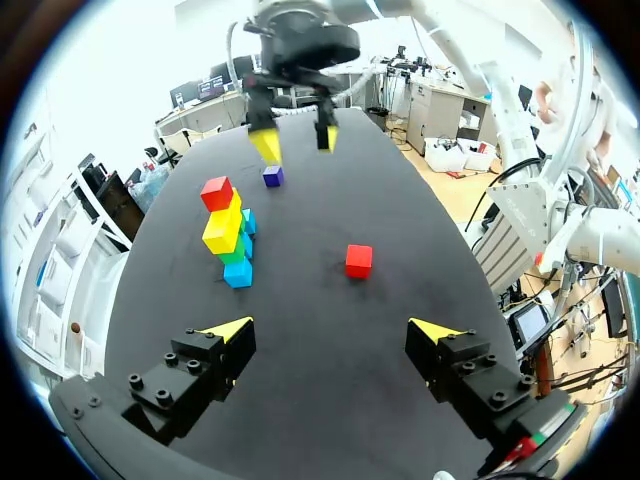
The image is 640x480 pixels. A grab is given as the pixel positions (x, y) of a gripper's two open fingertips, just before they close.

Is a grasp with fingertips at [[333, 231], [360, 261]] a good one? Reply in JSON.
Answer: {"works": false, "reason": "finger_hits_object"}

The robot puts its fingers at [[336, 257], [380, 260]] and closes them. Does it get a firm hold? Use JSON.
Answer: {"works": true}

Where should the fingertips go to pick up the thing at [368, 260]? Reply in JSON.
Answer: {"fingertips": [[338, 263], [377, 267]]}

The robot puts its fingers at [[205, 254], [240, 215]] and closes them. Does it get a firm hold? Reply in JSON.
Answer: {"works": false, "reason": "slips"}

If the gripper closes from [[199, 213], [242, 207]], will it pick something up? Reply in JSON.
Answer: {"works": true}

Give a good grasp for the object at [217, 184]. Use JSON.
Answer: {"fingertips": [[196, 218], [245, 203]]}

